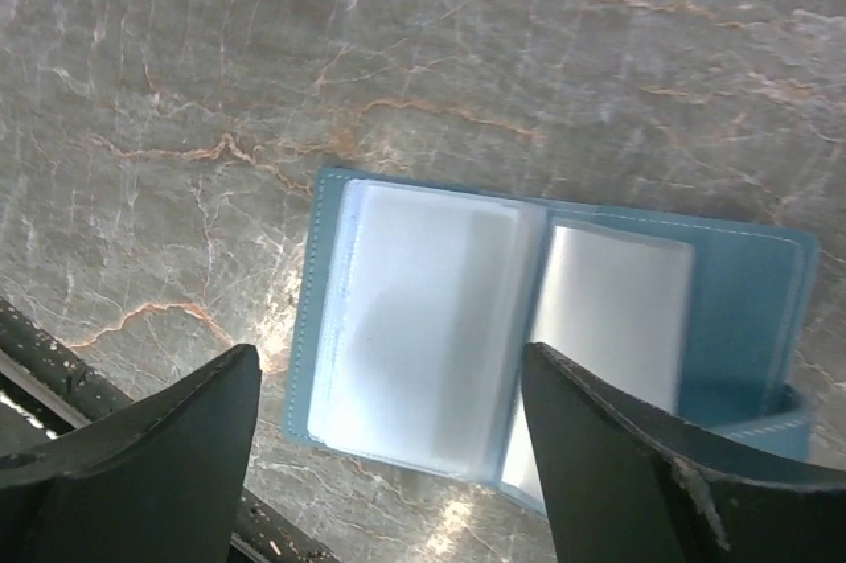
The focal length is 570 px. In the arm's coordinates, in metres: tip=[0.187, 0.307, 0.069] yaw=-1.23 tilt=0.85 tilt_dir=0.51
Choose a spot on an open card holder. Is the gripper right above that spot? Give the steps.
Open card holder: at (459, 303)
Spot straight below the gripper: (418, 333)
Gap right in the picture ≈ 0.014 m
Gap up in the picture ≈ 0.011 m
Picture right, in the arm's axes = (cos(yaw), sin(yaw)) = (cos(-1.23), sin(-1.23)) = (0.334, -0.942)
Picture up, in the arm's axes = (-sin(yaw), cos(yaw)) = (0.942, 0.334)
Move = gap right × picture right + gap up × picture up = 0.014 × (0.334, -0.942) + 0.011 × (0.942, 0.334) = (0.015, -0.010) m
Goal = tip + move = (0.187, 0.307) + (0.015, -0.010) = (0.202, 0.297) m
Distance to move = √(0.015² + (-0.010)²) = 0.018 m
Lined up (within 0.02 m)? 0.018 < 0.02, so yes
